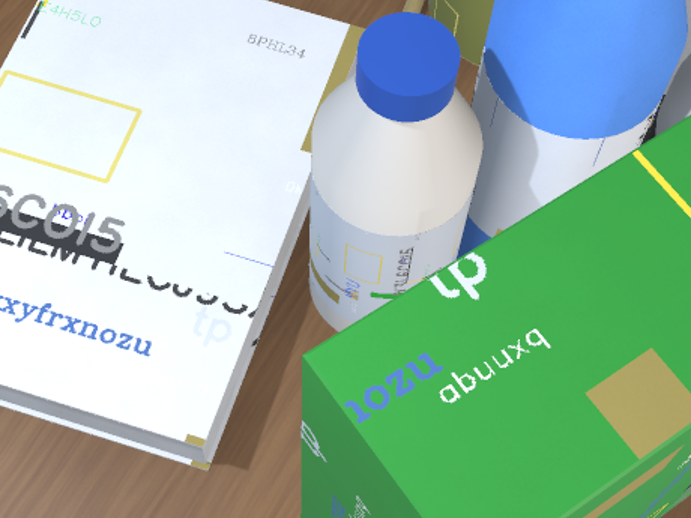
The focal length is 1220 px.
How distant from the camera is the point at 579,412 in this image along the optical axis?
25.6cm

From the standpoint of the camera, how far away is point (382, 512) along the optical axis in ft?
0.898

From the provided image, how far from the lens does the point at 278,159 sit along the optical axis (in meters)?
0.479

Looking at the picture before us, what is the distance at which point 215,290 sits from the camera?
1.481ft

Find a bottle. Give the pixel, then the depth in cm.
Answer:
(389, 168), 37.4 cm

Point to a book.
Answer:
(119,209)

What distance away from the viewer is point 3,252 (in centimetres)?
45.5

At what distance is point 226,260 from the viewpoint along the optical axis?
18.00 inches

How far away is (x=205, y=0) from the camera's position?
1.685ft

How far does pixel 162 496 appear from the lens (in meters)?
0.441

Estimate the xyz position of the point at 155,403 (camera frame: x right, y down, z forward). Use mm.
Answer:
(-67, 51, 430)

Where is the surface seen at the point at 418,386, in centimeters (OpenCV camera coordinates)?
(1.5, 2.7, 25.8)

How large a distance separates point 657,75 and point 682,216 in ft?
0.318

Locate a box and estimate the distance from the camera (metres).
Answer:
(603, 361), 0.262 metres
